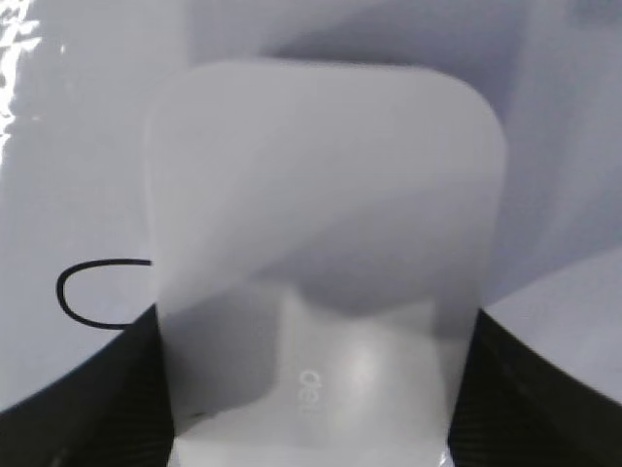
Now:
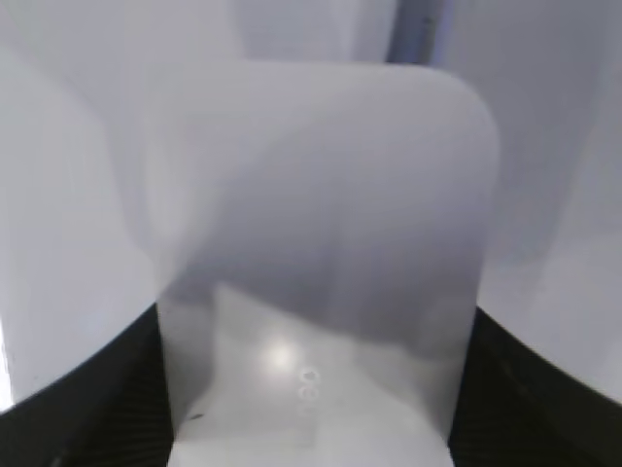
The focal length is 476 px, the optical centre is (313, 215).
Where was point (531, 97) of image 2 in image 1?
out of view
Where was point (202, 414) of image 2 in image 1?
moved
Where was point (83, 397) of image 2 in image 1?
on the gripper
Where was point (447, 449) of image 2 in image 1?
moved
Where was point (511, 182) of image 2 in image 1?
out of view
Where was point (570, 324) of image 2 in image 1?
out of view
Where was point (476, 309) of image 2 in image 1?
on the gripper
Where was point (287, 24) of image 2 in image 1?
out of view
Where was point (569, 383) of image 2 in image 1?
on the gripper
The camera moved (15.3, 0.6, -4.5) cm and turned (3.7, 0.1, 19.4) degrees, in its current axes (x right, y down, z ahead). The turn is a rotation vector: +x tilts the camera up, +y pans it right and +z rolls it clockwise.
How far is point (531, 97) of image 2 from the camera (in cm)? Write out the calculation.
Same point in image 1: out of view, so can't triangulate
Depth by eye ≈ 16.7 cm
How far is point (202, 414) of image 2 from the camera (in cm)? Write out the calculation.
Same point in image 1: it moved, so can't triangulate
Depth by eye ≈ 10.6 cm
